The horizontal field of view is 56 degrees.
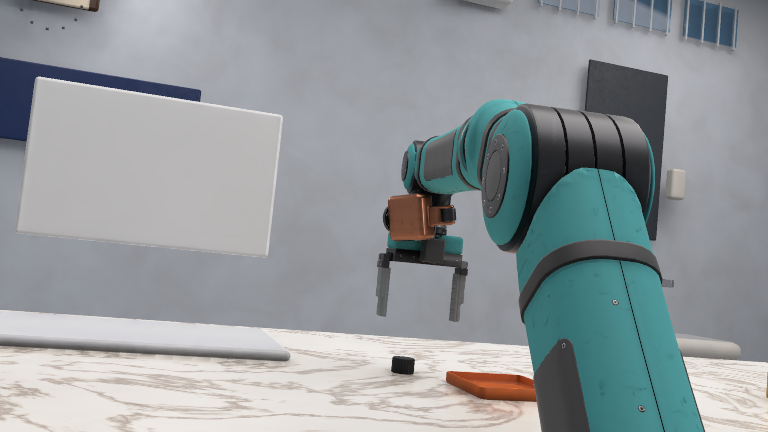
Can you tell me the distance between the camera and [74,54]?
11.045ft

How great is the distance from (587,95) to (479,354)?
9.674ft

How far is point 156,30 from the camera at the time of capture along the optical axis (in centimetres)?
348.3

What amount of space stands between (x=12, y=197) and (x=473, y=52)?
8.036 feet

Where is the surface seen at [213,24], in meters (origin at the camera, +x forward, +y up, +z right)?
(3.566, 0.952, -0.847)

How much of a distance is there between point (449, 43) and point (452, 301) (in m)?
3.028

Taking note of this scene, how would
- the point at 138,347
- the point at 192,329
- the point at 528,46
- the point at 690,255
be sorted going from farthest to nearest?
the point at 690,255 > the point at 528,46 > the point at 192,329 > the point at 138,347

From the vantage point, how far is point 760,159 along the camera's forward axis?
457.9cm

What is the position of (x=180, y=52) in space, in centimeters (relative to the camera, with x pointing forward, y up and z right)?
(351.3, 80.0, -99.6)

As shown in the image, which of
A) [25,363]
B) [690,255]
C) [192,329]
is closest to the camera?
[25,363]

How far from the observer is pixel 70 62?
3.360 m

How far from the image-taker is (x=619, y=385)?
0.419 meters

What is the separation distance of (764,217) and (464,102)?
2.166 meters

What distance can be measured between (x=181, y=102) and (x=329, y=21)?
8.180ft

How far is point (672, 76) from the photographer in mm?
4395

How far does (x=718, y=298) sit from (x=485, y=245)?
5.303 ft

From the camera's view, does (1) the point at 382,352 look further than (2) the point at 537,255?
Yes

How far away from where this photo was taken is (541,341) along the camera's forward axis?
0.488 metres

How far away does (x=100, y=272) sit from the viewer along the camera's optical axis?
3368mm

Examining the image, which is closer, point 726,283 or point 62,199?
point 62,199

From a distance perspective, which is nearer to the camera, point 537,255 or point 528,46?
point 537,255

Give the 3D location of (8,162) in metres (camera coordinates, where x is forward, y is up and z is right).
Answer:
(3.266, 0.243, -1.709)

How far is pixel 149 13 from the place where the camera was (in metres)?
3.475
